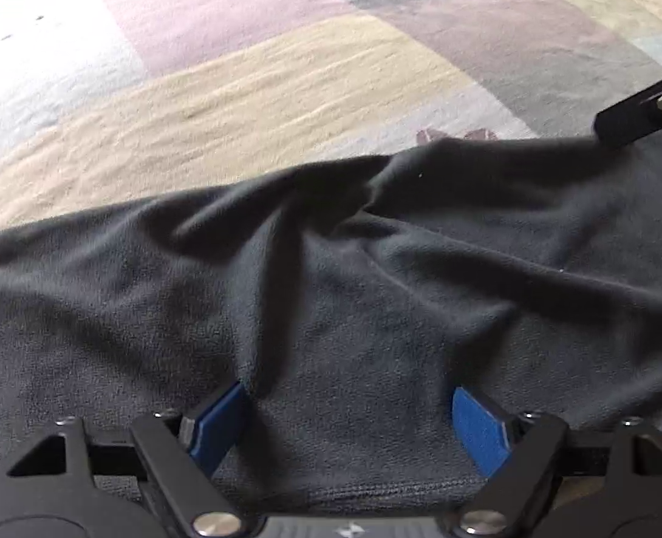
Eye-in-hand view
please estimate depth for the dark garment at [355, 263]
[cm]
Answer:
Approx. 17.9 centimeters
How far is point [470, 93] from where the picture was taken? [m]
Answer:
Approx. 0.255 meters
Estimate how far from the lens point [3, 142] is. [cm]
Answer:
Approx. 23.7 centimeters
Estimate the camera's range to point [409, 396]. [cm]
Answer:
Approx. 14.8 centimeters
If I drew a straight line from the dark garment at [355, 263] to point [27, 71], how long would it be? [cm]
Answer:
Approx. 33.2 centimeters
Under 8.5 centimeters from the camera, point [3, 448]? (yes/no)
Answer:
No
